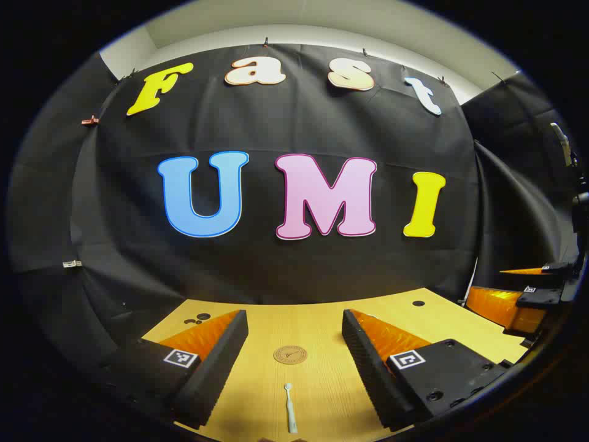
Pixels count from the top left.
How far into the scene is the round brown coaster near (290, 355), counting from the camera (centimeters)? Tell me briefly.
The range from the camera to the round brown coaster near (290, 355) is 41 centimeters.
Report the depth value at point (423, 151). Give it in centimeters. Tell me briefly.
The estimated depth of point (423, 151) from the camera is 65 centimeters.
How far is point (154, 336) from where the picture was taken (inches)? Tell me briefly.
The distance between the lens and point (154, 336) is 15 inches.
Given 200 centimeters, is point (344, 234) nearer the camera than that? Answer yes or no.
Yes.
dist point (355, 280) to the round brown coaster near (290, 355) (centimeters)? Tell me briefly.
Taking depth into account, point (355, 280) and the round brown coaster near (290, 355) are 42 centimeters apart.
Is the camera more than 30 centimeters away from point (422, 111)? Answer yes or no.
Yes.
